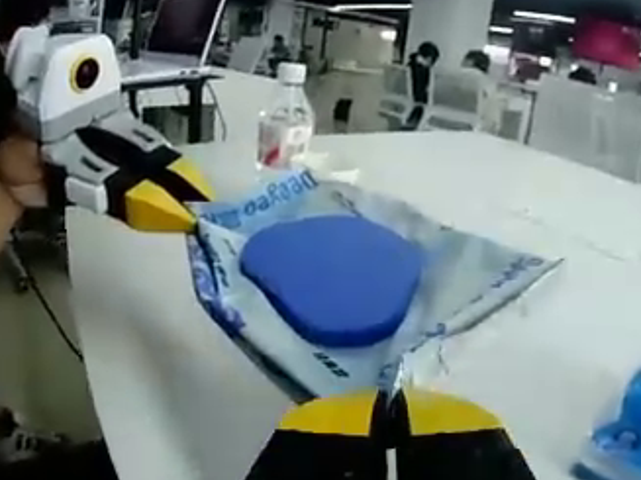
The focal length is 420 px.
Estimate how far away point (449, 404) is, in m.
0.096
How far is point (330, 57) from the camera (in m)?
5.300
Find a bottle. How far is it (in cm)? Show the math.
Pixel: (287, 124)
Edge pixels: (261, 114), (312, 117)
Size in the image = √((312 − 261)² + (117 − 114)²) = 51 px
Physical size ≈ 5.7 cm
Distance = focal length × physical size / size in the image = 420 × 5.7 / 51 = 46.9 cm
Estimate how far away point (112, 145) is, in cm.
25.5
